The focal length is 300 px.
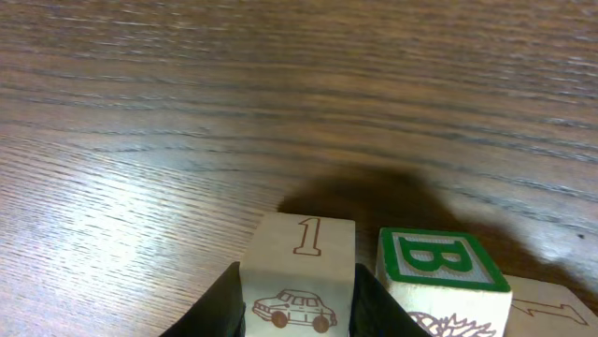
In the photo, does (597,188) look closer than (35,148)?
Yes

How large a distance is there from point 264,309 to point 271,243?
1.8cm

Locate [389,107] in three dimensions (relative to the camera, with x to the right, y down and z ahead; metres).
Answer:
(0.028, -0.018, 0.091)

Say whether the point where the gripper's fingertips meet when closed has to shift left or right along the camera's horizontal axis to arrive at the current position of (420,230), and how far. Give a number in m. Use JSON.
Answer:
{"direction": "right", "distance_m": 0.040}

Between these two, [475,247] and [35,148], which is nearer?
[475,247]

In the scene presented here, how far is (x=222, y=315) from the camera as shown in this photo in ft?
0.217

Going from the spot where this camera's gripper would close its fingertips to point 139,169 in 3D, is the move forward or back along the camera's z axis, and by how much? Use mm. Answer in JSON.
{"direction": "forward", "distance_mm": 18}

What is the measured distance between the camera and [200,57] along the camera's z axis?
0.317ft

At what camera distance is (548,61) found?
81 millimetres

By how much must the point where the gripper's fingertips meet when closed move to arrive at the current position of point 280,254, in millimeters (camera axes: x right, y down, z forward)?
(-4, -11, -10)

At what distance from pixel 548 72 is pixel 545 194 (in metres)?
0.036

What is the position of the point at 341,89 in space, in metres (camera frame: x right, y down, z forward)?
(0.014, -0.024, 0.092)

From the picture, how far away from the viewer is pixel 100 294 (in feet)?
0.448

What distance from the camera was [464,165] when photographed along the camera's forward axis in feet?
0.302

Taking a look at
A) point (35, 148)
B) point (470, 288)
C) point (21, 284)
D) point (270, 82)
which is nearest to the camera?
point (470, 288)

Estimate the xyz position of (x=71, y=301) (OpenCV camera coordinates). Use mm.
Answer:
(-106, 63, 141)

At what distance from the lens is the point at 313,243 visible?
0.089 metres

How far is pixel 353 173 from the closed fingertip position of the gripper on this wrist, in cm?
3.8

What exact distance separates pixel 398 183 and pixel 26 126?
0.140 m

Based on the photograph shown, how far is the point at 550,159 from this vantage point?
0.087 meters

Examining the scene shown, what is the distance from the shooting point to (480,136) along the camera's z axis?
0.292ft

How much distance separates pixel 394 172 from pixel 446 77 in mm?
31

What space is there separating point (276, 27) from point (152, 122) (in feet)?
0.177

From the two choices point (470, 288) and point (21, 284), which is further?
point (21, 284)

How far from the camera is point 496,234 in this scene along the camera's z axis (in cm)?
9.7

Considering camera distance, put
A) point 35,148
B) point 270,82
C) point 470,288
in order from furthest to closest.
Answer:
point 35,148
point 270,82
point 470,288

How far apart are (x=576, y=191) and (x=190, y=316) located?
0.362 feet
